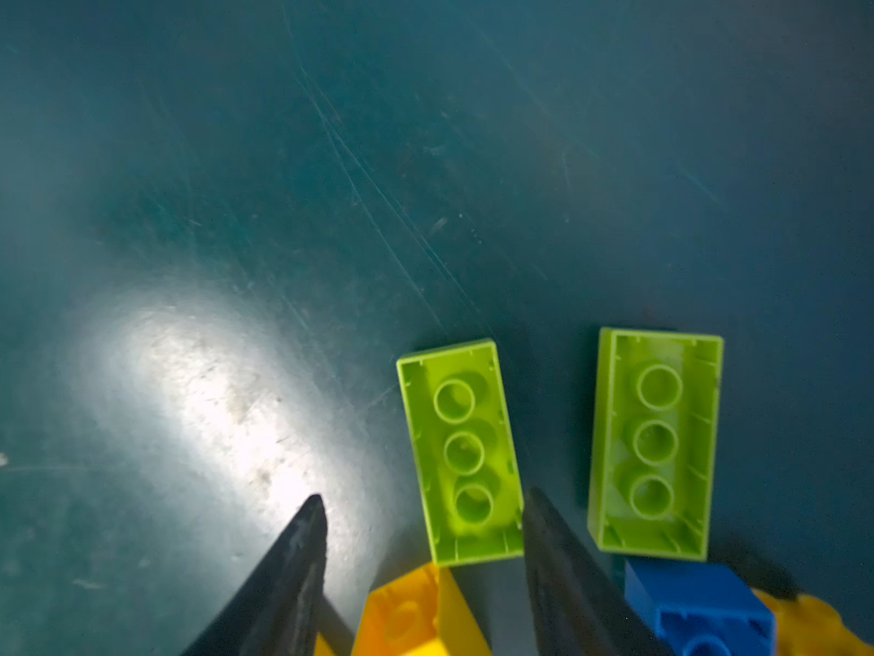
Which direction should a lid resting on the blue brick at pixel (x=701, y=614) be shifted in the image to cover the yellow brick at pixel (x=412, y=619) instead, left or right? left
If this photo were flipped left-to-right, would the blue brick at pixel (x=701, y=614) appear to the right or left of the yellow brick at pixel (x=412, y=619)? left
